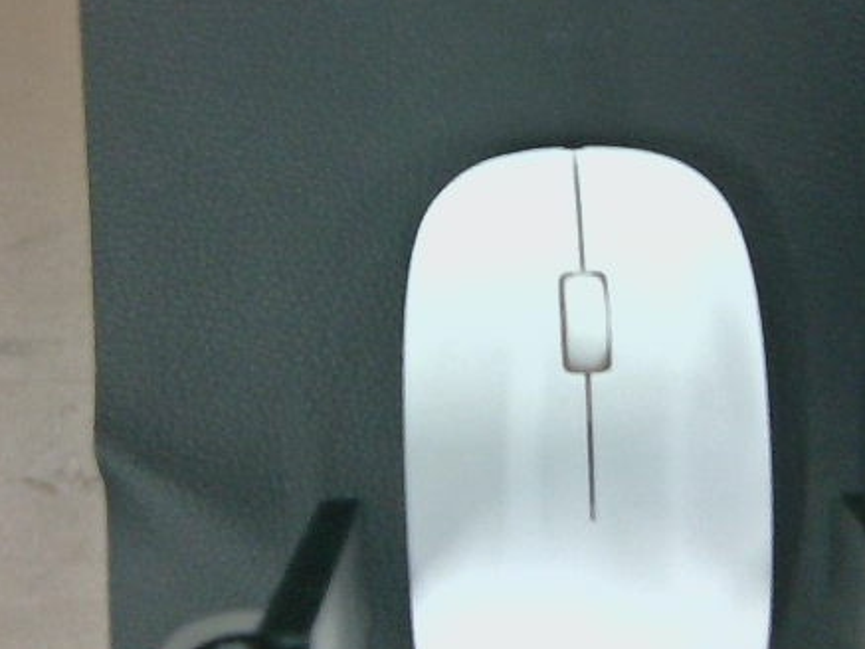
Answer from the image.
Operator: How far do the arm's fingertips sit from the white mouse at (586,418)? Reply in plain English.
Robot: The gap between the jaw tips and the white mouse at (586,418) is about 2.9 centimeters.
